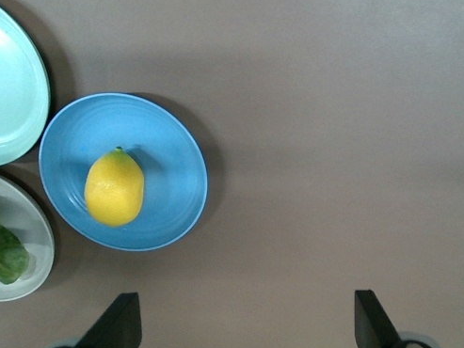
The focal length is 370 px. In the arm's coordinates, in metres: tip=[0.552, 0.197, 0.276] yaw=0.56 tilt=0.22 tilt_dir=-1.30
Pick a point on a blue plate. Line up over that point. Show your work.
Blue plate: at (97, 123)
Spot straight below the gripper: (275, 136)
Gap right in the picture ~ -0.205 m
Gap up in the picture ~ 0.020 m
Picture right, in the arm's axes = (cos(yaw), sin(yaw)) = (cos(0.56), sin(0.56)) = (0.847, 0.531)
Picture up, in the arm's axes = (-sin(yaw), cos(yaw)) = (-0.531, 0.847)
Move = gap right * picture right + gap up * picture up = -0.205 * (0.847, 0.531) + 0.020 * (-0.531, 0.847) = (-0.184, -0.092) m
Goal = tip + move = (0.552, 0.197) + (-0.184, -0.092) = (0.368, 0.105) m
Length of the move = sqrt((-0.184)**2 + (-0.092)**2) = 0.206 m
Lined up already (within 0.02 m)? 0.206 >= 0.02, so no
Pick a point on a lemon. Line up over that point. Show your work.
Lemon: at (114, 190)
Spot straight below the gripper: (275, 136)
Gap right in the picture ~ -0.171 m
Gap up in the picture ~ -0.044 m
Picture right, in the arm's axes = (cos(yaw), sin(yaw)) = (cos(0.56), sin(0.56)) = (0.847, 0.531)
Picture up, in the arm's axes = (-sin(yaw), cos(yaw)) = (-0.531, 0.847)
Move = gap right * picture right + gap up * picture up = -0.171 * (0.847, 0.531) + (-0.044) * (-0.531, 0.847) = (-0.121, -0.128) m
Goal = tip + move = (0.552, 0.197) + (-0.121, -0.128) = (0.431, 0.069) m
Length of the move = sqrt((-0.121)**2 + (-0.128)**2) = 0.176 m
Lined up already (within 0.02 m)? 0.176 >= 0.02, so no
